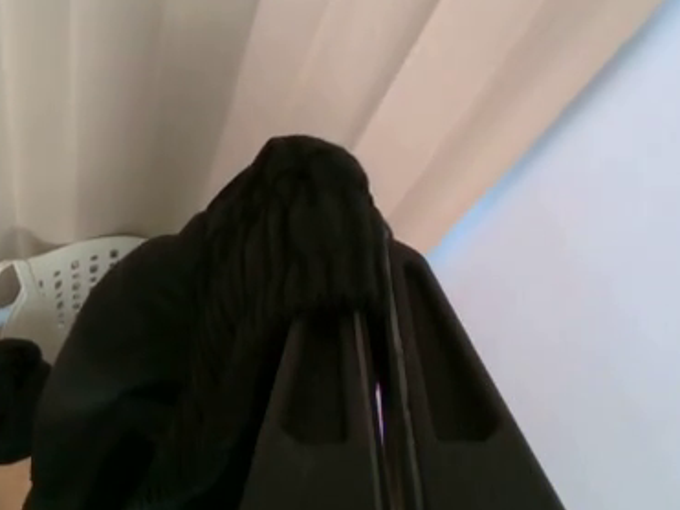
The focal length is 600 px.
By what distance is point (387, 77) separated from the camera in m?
0.756

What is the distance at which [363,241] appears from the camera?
0.330 feet

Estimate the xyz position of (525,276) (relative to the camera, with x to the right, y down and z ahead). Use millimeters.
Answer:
(261, 31, 848)

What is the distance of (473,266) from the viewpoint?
965 millimetres

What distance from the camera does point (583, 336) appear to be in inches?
28.71

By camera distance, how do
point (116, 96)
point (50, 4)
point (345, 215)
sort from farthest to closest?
point (116, 96)
point (50, 4)
point (345, 215)

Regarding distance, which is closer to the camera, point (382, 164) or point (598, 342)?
point (598, 342)

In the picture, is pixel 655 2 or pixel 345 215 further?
pixel 655 2

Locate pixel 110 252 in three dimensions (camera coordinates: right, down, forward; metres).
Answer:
(-0.408, -0.004, 1.053)

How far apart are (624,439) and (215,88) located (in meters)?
0.632

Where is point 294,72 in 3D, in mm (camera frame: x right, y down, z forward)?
(-56, -223, 742)

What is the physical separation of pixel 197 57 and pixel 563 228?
0.511 meters

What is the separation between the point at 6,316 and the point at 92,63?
0.466 metres

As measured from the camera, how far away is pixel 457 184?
92.8 centimetres

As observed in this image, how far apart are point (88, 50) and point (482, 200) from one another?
59.9 centimetres

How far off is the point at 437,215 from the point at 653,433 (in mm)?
476

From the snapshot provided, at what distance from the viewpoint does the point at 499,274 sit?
2.960ft

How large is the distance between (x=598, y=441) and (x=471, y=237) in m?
0.394

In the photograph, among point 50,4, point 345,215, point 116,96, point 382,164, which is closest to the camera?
point 345,215

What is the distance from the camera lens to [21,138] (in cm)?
81.6

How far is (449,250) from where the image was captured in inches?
40.64

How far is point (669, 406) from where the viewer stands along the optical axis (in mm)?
611

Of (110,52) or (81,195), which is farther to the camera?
(81,195)
